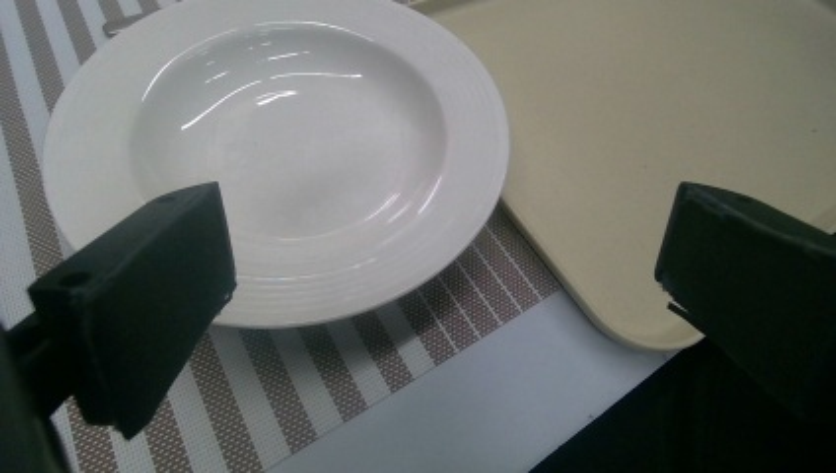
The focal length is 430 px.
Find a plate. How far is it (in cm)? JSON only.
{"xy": [275, 156], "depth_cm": 22.7}
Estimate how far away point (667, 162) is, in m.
0.26
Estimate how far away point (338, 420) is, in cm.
17.5
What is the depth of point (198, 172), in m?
0.22
